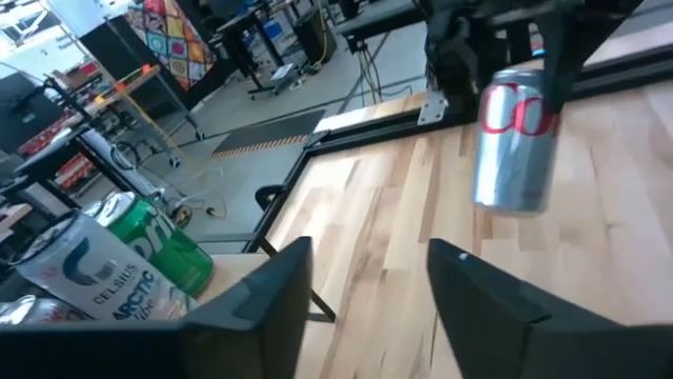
Shifting the white can seen at (78, 262) which way, right or left in the camera view, would widen the horizontal gap between it and the silver can seen at (517, 135)?
Answer:
Left.
One statement says the green can seen at (124, 214) is right of the image centre; another says it is left. Which should be rejected, the second or the first?
Answer:
The first.
Is the silver can seen at (517, 135)'s pixel column index in the image lower than the white can seen at (78, 262)'s?
Answer:
No.
From the camera's perspective, if the gripper moves sideways to knock the green can seen at (124, 214) aside, is the gripper side farthest from the green can seen at (124, 214) its left or right?
Answer:
Right.
In a coordinate system for this image where y increases upward, would the silver can seen at (517, 135) get a higher y value than the white can seen at (78, 262)?
Answer:
Yes.
